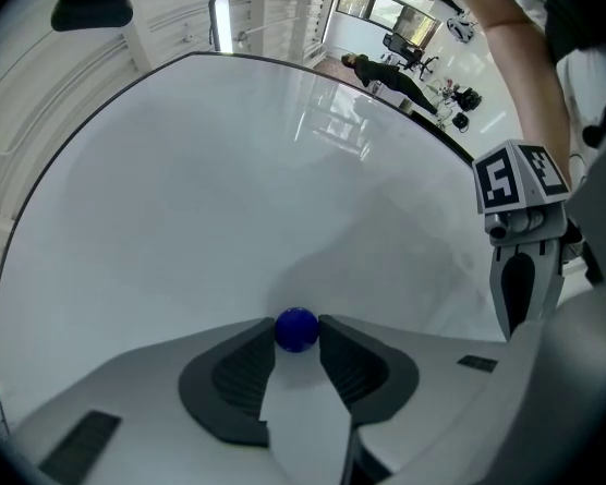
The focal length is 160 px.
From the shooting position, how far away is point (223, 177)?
0.563 feet

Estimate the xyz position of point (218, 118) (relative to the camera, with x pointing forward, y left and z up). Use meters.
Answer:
(0.191, 0.127, 0.187)

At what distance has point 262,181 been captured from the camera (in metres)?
0.180

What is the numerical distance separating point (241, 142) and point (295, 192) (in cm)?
10.6

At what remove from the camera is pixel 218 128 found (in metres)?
0.187

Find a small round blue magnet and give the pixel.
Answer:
(297, 329)

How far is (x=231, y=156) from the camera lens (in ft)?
0.591

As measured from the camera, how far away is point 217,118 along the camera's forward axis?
0.191 m

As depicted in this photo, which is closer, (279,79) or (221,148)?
(221,148)

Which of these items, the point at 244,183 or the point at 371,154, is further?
the point at 371,154

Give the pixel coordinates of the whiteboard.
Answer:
(219, 185)

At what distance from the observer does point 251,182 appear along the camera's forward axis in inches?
6.97

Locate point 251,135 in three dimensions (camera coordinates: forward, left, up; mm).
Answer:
(193, 71, 147)

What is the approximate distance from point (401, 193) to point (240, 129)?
0.834ft

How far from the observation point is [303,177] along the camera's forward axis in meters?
0.192

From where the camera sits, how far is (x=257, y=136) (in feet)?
0.639

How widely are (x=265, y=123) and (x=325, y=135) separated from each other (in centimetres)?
9.2

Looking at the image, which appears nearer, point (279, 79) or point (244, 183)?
point (244, 183)

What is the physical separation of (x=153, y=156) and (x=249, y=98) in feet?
0.593
